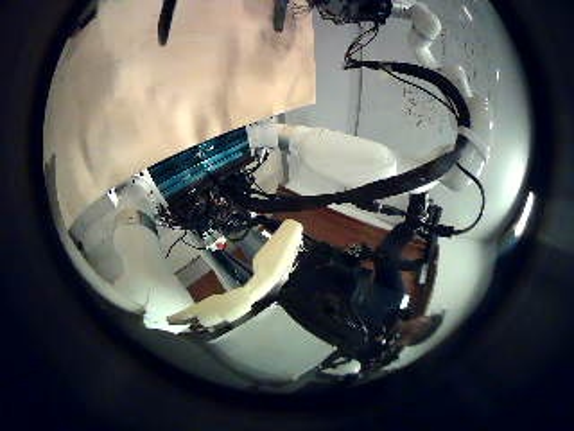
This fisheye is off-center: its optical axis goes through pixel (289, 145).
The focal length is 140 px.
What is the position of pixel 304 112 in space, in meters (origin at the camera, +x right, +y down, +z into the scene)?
(0.151, -0.336, 1.343)

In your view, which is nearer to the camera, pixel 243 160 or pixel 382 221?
pixel 243 160

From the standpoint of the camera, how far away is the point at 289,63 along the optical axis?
0.484 meters

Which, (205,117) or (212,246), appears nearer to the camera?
(205,117)

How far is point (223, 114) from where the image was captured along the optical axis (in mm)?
330

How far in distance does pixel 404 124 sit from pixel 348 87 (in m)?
0.536

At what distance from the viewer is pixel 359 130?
108.2 centimetres

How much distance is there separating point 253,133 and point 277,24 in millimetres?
390

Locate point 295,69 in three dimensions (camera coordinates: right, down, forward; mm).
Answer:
(25, -317, 517)

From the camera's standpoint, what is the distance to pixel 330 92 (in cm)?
111.1

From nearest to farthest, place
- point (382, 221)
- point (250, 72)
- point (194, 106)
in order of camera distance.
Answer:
point (194, 106)
point (250, 72)
point (382, 221)

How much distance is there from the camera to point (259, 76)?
39.0cm

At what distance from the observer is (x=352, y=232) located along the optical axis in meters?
1.144

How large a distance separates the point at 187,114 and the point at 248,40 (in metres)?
0.265

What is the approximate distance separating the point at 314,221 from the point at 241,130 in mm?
1359

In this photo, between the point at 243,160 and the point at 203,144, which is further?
the point at 243,160

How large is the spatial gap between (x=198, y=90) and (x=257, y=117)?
199 millimetres

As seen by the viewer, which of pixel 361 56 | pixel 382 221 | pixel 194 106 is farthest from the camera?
pixel 382 221

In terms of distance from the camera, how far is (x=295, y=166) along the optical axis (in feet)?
5.590

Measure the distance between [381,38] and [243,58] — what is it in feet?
3.345

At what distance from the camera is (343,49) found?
0.893m

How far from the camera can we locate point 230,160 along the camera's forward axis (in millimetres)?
431

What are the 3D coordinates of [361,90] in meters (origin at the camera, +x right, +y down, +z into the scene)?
(0.574, -0.435, 0.953)
